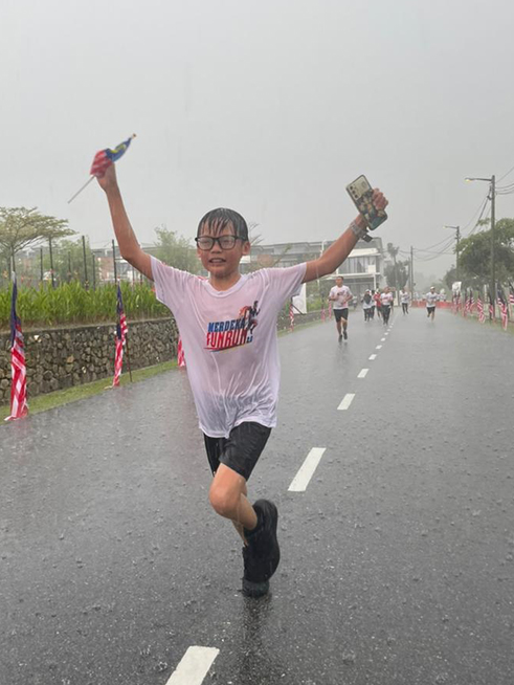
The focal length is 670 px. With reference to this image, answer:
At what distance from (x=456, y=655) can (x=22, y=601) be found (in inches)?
81.7

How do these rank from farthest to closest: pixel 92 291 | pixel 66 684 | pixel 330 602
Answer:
pixel 92 291 → pixel 330 602 → pixel 66 684

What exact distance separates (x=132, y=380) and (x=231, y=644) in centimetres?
1105

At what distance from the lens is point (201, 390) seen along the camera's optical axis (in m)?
3.34

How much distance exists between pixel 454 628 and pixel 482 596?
41 cm

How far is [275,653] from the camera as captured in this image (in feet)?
9.30

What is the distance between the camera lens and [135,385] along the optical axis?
12.7m

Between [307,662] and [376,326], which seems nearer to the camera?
[307,662]

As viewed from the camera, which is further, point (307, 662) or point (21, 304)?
point (21, 304)

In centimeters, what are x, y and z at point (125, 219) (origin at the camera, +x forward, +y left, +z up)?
(337, 67, 62)

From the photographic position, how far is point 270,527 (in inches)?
133

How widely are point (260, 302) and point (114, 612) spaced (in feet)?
5.35

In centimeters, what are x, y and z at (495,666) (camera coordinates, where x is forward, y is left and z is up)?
(274, -95, -128)

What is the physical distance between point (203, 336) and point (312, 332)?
28435 mm

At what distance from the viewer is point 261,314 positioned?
328 cm

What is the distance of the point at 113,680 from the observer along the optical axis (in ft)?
8.70

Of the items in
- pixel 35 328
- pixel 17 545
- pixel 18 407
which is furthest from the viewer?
pixel 35 328

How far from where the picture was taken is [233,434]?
3.23 metres

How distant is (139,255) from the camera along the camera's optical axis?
342 cm

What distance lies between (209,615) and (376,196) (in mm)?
2183

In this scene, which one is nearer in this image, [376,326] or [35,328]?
[35,328]

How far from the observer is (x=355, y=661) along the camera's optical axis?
9.11 feet

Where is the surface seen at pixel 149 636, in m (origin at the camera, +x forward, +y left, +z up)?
(3.00, 0.47, -1.28)
